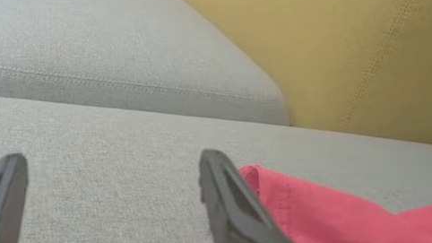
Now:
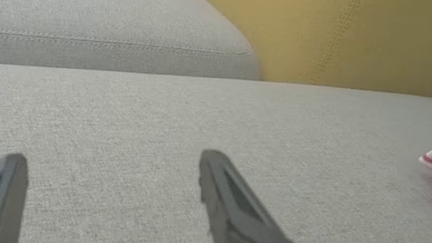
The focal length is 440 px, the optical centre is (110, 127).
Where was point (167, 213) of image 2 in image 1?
[187, 226]
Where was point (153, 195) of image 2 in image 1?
[178, 212]
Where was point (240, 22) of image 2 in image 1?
[273, 72]
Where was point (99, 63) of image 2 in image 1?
[140, 104]
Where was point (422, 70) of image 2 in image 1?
out of view
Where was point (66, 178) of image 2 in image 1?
[110, 194]
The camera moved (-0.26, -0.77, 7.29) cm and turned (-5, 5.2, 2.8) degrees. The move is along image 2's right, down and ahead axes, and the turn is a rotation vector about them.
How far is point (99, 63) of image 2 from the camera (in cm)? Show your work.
Same point in image 1: (140, 104)
Lens distortion: small
With the camera's turn undone = (140, 104) rotated by (5, -5.2, -2.8) degrees = (98, 65)
Parallax in y = 65 - 63 = 2 px, too small to triangulate
Estimated depth ≈ 56.1 cm
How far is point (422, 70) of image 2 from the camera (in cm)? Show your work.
Same point in image 1: out of view, so can't triangulate
Estimated depth ≈ 67.5 cm
